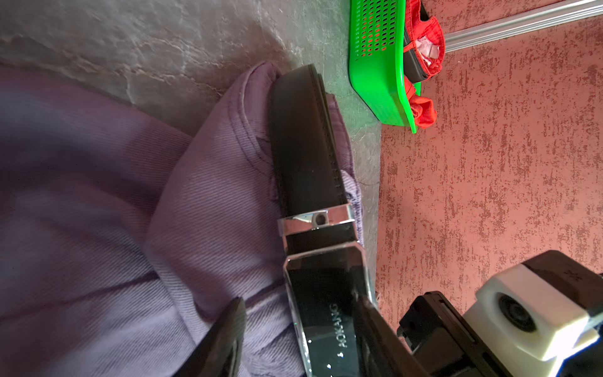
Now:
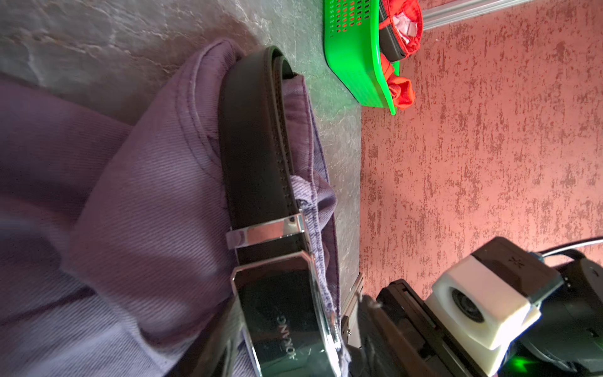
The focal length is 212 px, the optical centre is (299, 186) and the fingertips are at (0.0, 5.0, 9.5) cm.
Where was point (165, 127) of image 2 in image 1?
[220, 131]
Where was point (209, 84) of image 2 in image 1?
[256, 95]
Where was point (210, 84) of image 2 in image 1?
[257, 94]
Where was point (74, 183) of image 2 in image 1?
[148, 183]
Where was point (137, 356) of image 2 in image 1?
[184, 340]
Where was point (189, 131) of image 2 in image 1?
[240, 133]
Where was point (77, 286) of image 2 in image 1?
[144, 271]
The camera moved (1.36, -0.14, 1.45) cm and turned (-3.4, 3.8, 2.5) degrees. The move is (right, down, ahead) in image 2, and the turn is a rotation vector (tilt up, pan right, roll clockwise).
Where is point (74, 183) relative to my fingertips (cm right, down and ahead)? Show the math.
Same point in image 1: (148, 183)
Lens distortion: small
Corrected for the turn = (148, 183) rotated by (3.4, -3.8, -2.5) degrees = (125, 177)
Disparity in x = 125 − 74 = 51 px
Pixels from centre = 125 − 299 = -174 px
Depth = (focal length × move right − pixels from centre × move ahead) / disparity = (212 × 1.36 − (-174) × 1.45) / 51 = (288.32 − (-252.3)) / 51 = 540.62 / 51 = 10.6 cm
Right of the camera = (x − centre x) × depth / focal length = (74 − 299) × 10.6 / 212 = -11.2 cm
Down from the camera = (y − centre y) × depth / focal length = (183 − 186) × 10.6 / 212 = -0.1 cm
From the fingertips = (right, down, depth) − fingertips = (-11.2, -0.1, 10.6) − (0.0, 5.0, 9.5) = (-11.2, -5.1, 1.1) cm
Would the fingertips close on that exact spot? no
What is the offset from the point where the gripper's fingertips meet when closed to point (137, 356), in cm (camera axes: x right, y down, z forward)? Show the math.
Same point in image 1: (184, 340)
Lens distortion: small
Corrected for the turn = (184, 340) rotated by (3.4, -3.8, -2.5) degrees = (177, 332)
Disparity in x = 177 − 137 = 40 px
Pixels from centre = 177 − 299 = -122 px
Depth = (focal length × move right − pixels from centre × move ahead) / disparity = (212 × 1.36 − (-122) × 1.45) / 40 = (288.32 − (-176.9)) / 40 = 465.22 / 40 = 11.6 cm
Right of the camera ≈ -9.0 cm
Down from the camera ≈ 8.8 cm
From the fingertips = (right, down, depth) − fingertips = (-9.0, 8.8, 11.6) − (0.0, 5.0, 9.5) = (-9.0, 3.8, 2.1) cm
Would the fingertips close on that exact spot? no
